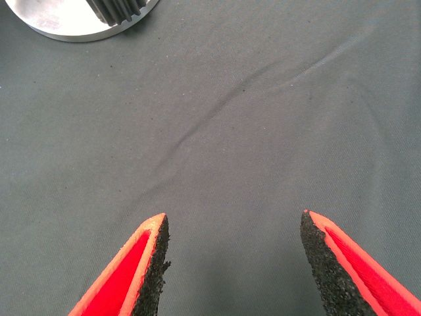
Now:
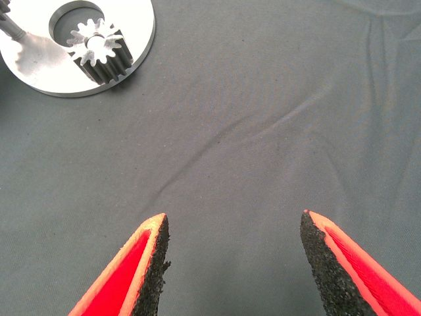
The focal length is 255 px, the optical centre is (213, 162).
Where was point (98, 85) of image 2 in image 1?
[109, 26]
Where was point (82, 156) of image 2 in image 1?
[93, 105]
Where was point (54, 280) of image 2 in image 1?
[67, 236]
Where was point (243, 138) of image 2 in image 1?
[271, 86]
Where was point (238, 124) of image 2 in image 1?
[265, 70]
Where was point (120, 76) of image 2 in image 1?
[133, 16]
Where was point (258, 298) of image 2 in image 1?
[287, 259]
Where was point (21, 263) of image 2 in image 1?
[32, 217]
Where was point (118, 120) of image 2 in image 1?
[132, 66]
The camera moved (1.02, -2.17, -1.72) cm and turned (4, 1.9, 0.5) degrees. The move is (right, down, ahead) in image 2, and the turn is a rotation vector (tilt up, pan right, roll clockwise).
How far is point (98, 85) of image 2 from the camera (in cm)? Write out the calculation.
Match in image 1: (109, 26)
Lens distortion: small
Corrected for the turn = (109, 26) rotated by (-4, -1.9, -0.5) degrees = (102, 47)
Disparity in y = 47 - 85 = -38 px
Pixels from centre = 47 - 162 = -115 px
Depth = (focal length · move down - pixels from centre · move ahead) / disparity = (255 · (-2.17) - (-115) · (-1.72)) / (-38) = (-553.35 - 197.8) / (-38) = -751.15 / (-38) = 19.8 cm
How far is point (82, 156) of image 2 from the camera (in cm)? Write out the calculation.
Match in image 1: (93, 105)
Lens distortion: small
Corrected for the turn = (93, 105) rotated by (-4, -1.9, -0.5) degrees = (84, 124)
Disparity in y = 124 - 156 = -32 px
Pixels from centre = 124 - 162 = -38 px
Depth = (focal length · move down - pixels from centre · move ahead) / disparity = (255 · (-2.17) - (-38) · (-1.72)) / (-32) = (-553.35 - 65.36) / (-32) = -618.71 / (-32) = 19.3 cm
